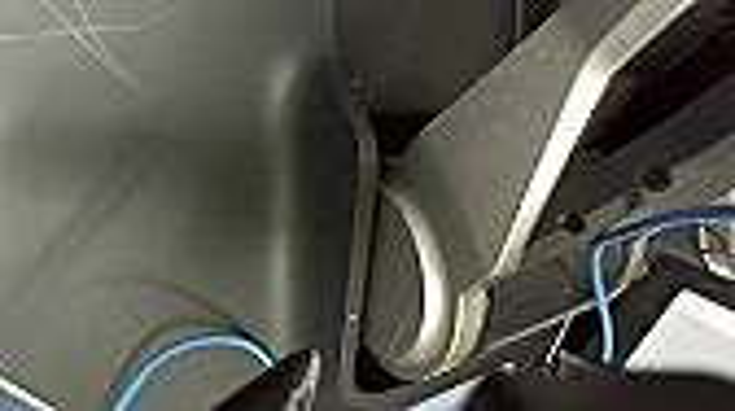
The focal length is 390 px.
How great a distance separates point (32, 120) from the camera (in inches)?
6.17

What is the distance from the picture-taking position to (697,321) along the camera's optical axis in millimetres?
888

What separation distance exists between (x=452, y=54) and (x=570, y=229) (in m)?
0.189

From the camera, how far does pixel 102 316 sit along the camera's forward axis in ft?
0.613

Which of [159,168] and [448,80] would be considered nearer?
[159,168]

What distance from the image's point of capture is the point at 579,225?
0.147 metres

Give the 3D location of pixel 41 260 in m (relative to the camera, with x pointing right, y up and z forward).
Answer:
(-0.139, -0.019, 0.169)

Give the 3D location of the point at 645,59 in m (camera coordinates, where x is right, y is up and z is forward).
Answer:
(0.098, 0.055, 0.135)

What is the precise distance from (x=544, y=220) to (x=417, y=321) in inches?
3.04

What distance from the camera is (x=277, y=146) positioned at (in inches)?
8.17

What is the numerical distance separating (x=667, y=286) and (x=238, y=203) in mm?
1110

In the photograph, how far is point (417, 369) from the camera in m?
0.205

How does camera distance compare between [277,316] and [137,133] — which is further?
[277,316]

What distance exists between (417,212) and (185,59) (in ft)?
0.421

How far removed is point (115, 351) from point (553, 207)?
21.2 cm

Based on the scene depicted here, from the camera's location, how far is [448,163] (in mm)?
173

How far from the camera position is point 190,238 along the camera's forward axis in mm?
200

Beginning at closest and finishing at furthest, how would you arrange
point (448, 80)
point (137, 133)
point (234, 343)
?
point (137, 133) < point (234, 343) < point (448, 80)

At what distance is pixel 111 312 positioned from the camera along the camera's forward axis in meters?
0.188

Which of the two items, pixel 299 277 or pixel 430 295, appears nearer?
pixel 430 295

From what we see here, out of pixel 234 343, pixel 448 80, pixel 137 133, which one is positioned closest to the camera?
pixel 137 133

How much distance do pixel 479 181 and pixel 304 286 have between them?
121 mm

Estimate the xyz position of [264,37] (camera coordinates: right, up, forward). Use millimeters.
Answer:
(-48, 89, 193)
